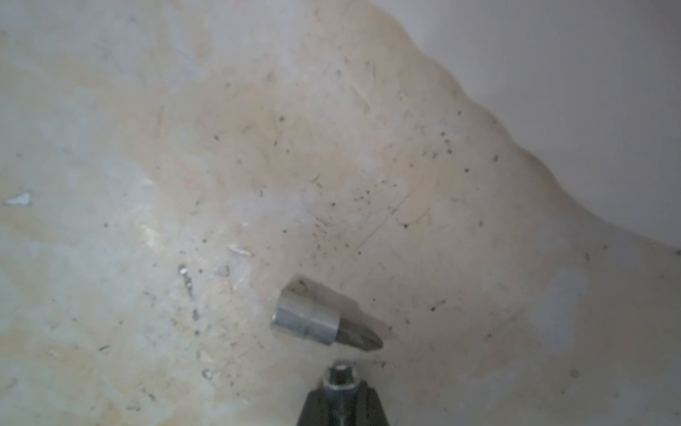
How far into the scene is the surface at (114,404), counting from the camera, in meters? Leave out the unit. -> 0.096
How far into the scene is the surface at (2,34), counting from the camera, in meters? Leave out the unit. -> 0.078
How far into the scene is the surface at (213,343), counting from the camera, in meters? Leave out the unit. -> 0.091
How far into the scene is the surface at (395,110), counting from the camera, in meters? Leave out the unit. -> 0.079
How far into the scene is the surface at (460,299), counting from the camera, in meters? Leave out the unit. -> 0.087
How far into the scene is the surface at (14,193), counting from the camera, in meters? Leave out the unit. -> 0.085
